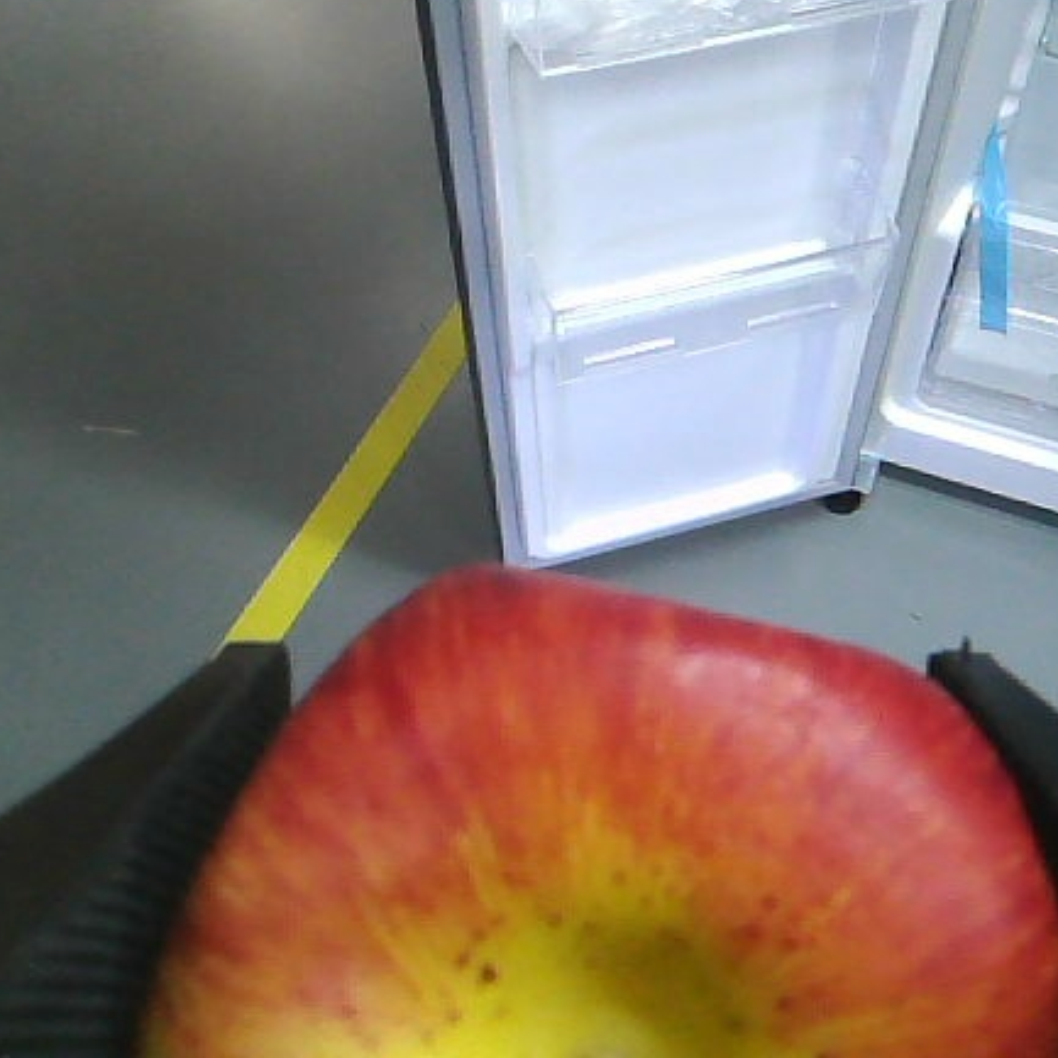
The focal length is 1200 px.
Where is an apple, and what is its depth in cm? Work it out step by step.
Pixel: (570, 819)
Edge pixels: (233, 812), (1022, 812)
Apparent size = 1022 − 233 = 789 px
Actual size ≈ 5.8 cm
Depth = focal length × actual size ÷ apparent size = 1200 × 5.8 ÷ 789 = 8.8 cm
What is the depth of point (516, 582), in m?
0.105
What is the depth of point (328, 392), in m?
1.479
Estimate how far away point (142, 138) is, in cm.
181.3
